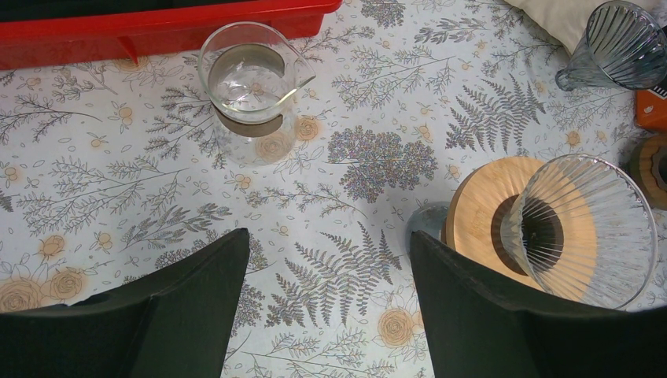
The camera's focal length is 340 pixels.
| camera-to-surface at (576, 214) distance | 0.258 m |
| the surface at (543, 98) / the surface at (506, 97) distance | 0.057 m |
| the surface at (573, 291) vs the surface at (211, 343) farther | the surface at (573, 291) |
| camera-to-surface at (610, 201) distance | 0.237 m |
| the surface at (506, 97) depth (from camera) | 0.435 m |
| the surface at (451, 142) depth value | 0.411 m |
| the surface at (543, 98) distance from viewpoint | 0.446 m |
